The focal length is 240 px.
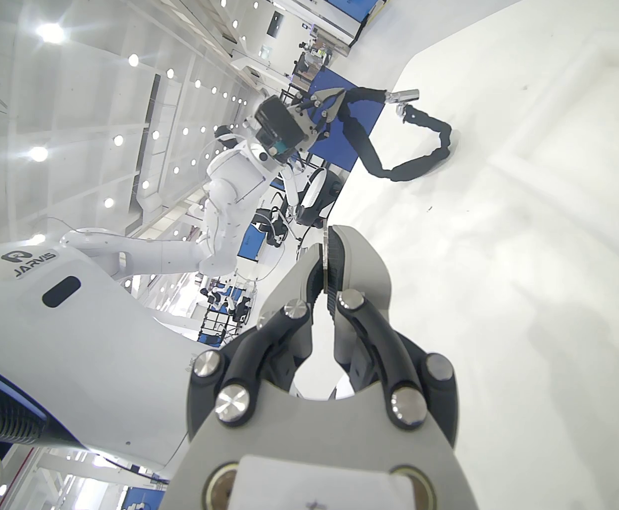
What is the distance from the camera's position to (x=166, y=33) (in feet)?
11.981

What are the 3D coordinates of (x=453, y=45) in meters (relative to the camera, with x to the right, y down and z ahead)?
(0.319, -0.465, 0.474)

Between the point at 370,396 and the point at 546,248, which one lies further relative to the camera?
the point at 546,248

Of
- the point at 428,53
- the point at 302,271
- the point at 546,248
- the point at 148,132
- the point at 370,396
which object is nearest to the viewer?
the point at 370,396

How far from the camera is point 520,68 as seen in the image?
30.3cm

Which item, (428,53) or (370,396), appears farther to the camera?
(428,53)

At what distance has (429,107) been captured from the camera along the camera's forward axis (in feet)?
1.603

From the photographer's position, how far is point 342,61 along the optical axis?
498.7cm

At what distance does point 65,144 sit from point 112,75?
1.209 metres

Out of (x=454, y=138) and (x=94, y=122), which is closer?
(x=454, y=138)

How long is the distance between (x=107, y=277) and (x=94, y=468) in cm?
427.7

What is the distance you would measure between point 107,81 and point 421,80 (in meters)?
4.579

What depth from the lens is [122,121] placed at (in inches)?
145.30

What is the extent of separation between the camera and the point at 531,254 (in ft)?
0.747

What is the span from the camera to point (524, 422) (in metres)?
0.187

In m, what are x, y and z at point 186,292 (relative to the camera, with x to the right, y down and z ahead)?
(-2.601, 0.804, 5.152)

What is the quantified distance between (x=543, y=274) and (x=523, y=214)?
0.073 meters

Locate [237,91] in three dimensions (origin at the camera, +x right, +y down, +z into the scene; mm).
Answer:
(-1802, -4146, 5784)

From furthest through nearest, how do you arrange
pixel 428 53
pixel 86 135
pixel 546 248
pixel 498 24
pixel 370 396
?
1. pixel 86 135
2. pixel 428 53
3. pixel 498 24
4. pixel 546 248
5. pixel 370 396

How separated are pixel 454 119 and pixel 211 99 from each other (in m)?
6.778

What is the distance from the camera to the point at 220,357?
0.239 feet

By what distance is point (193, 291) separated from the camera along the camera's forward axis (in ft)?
17.041

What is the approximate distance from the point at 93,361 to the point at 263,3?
7523mm
